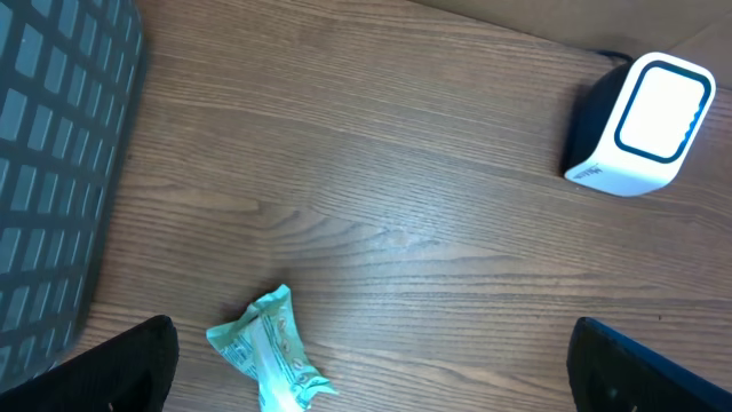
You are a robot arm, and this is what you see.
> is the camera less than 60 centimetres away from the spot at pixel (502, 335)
Yes
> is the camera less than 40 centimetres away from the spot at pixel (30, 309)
Yes
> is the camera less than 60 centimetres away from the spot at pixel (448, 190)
Yes
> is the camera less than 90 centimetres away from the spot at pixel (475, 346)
Yes
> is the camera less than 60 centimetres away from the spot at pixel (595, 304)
Yes
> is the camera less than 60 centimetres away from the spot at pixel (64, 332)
Yes
